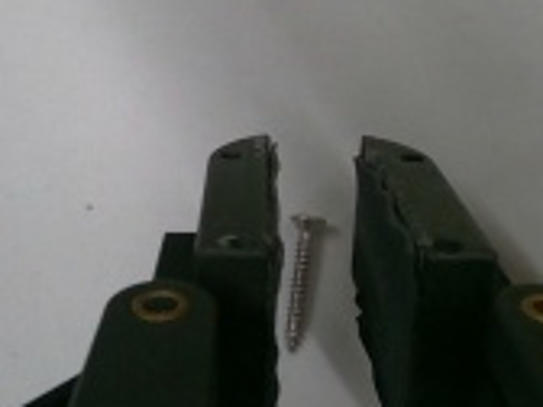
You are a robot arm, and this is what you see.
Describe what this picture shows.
A dark two-fingered gripper is open around a small screw lying on a plain pale surface.

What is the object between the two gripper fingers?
It is a screw.

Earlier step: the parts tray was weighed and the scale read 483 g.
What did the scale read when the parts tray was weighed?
It read 483 g.

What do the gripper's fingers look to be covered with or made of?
They look like dark rubber or plastic.

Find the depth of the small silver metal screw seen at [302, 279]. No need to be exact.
Approximately 133 millimeters.

